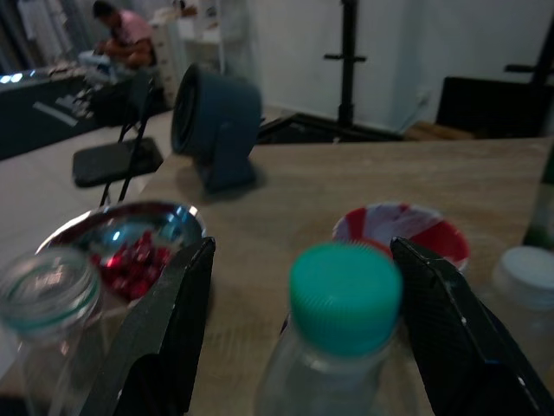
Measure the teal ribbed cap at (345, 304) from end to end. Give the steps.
True size: about 3.0 cm
Edges: (345, 244), (345, 355)
Size in the image = 355 - 244 = 111 px
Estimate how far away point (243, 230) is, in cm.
46.0
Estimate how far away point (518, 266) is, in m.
0.21
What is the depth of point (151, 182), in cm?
58.7
